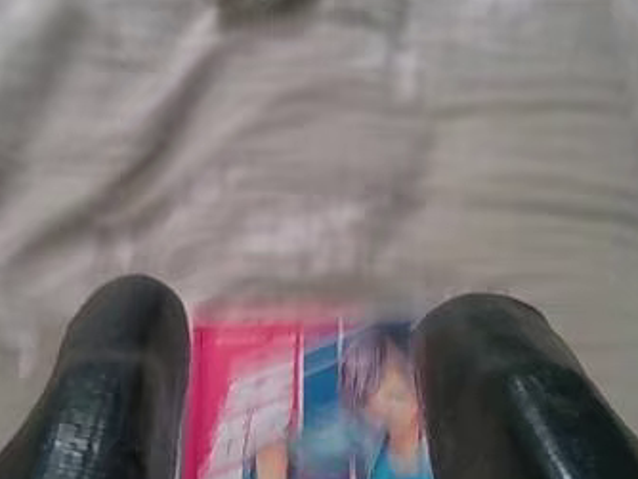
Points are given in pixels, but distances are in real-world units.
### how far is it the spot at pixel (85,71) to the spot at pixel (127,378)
My estimate is 43.7 centimetres.

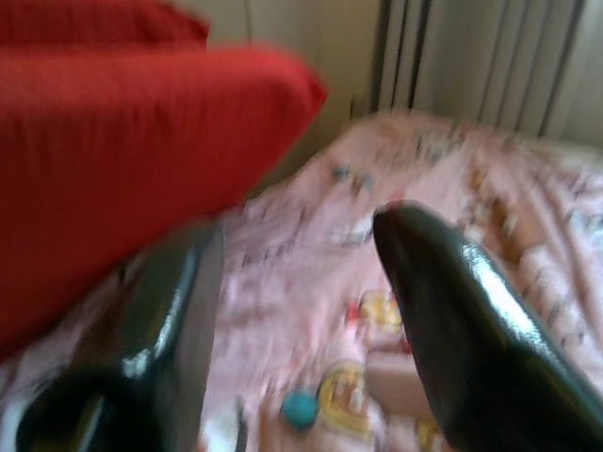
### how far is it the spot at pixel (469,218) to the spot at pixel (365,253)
My estimate is 27.7 centimetres.

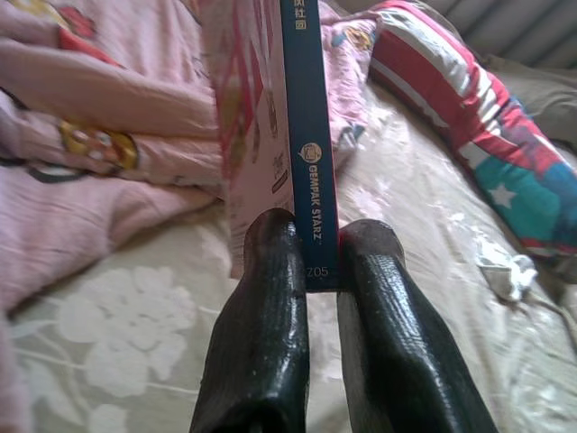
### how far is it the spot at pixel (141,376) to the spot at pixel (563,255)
My estimate is 99.6 centimetres.

